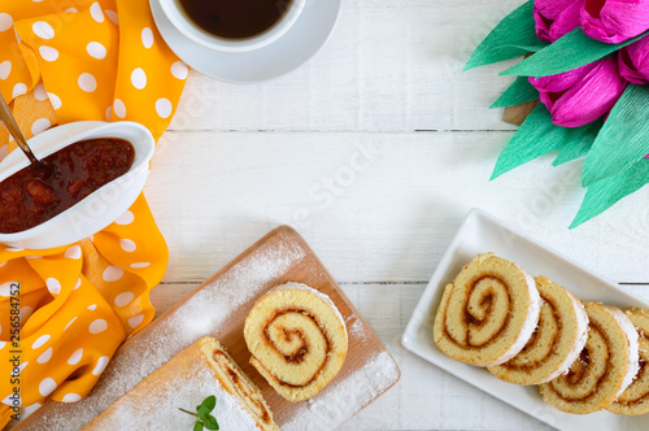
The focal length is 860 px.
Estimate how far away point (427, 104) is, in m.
0.578
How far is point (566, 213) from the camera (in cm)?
58.2
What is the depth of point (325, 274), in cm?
56.6
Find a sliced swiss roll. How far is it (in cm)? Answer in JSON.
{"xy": [296, 340], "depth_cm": 56.0}
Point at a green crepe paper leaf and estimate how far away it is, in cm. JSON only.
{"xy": [534, 140], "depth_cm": 56.0}
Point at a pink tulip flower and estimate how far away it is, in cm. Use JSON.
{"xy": [582, 92], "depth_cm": 52.5}
